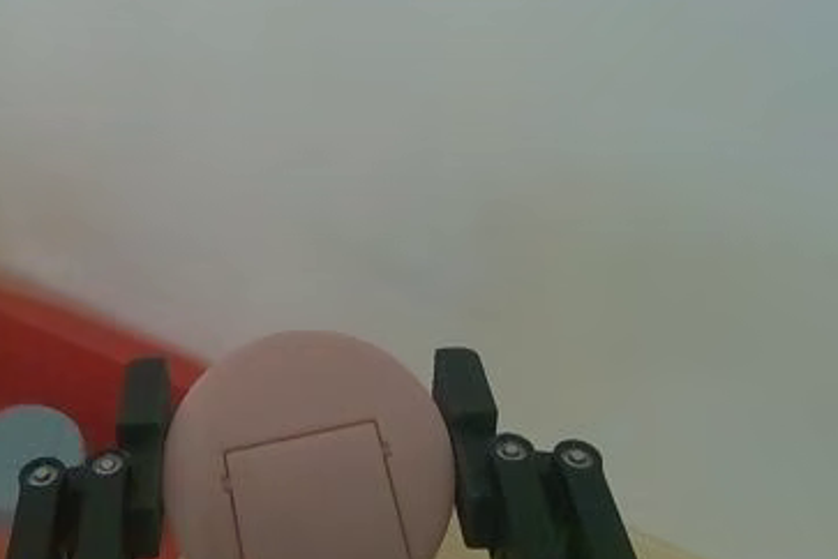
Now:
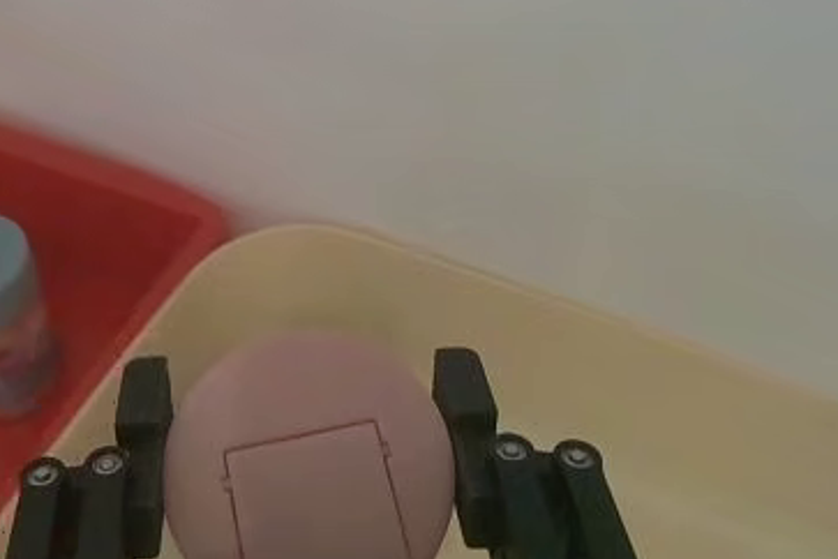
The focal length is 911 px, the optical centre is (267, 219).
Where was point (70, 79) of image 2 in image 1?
[120, 267]
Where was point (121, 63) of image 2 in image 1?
[172, 259]
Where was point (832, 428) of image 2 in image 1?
out of view
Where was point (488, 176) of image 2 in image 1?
[527, 397]
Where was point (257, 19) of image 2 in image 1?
[310, 238]
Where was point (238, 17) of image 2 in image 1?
[292, 234]
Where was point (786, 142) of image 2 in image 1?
[818, 401]
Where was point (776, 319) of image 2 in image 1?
[807, 554]
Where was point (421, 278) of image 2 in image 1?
hidden
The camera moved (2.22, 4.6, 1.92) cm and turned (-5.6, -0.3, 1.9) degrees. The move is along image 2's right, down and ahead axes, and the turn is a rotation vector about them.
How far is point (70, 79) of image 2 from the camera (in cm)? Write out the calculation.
In image 1: (120, 267)
Lens distortion: small
Corrected for the turn = (120, 267) rotated by (5.6, 0.3, -1.9) degrees = (125, 183)
Shift in y = 183 − 79 = 104 px
Pixels from centre = 183 − 219 = -36 px
Depth = (focal length × move down − pixels from centre × move ahead) ÷ shift = (911 × 4.6 − (-36) × 1.92) ÷ 104 = (4190.6 − (-69.12)) ÷ 104 = 4259.72 ÷ 104 = 41.0 cm
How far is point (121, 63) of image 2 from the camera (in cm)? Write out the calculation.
In image 1: (172, 259)
Lens distortion: small
Corrected for the turn = (172, 259) rotated by (5.6, 0.3, -1.9) degrees = (177, 173)
Shift in y = 173 − 63 = 110 px
Pixels from centre = 173 − 219 = -46 px
Depth = (focal length × move down − pixels from centre × move ahead) ÷ shift = (911 × 4.6 − (-46) × 1.92) ÷ 110 = (4190.6 − (-88.32)) ÷ 110 = 4278.92 ÷ 110 = 38.9 cm
